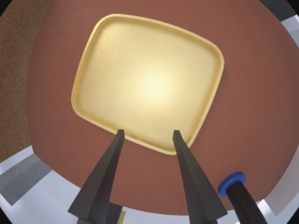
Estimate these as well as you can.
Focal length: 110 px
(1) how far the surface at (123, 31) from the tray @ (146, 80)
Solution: Looks like 10.6 cm.
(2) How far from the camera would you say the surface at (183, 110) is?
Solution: The depth is 17.9 cm.
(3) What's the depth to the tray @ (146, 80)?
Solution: Approximately 17.4 cm.
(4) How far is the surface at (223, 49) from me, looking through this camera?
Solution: 15.1 cm from the camera.
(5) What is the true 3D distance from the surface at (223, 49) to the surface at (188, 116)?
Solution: 14.9 cm
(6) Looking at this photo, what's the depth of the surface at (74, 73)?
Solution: Estimated at 18.5 cm.
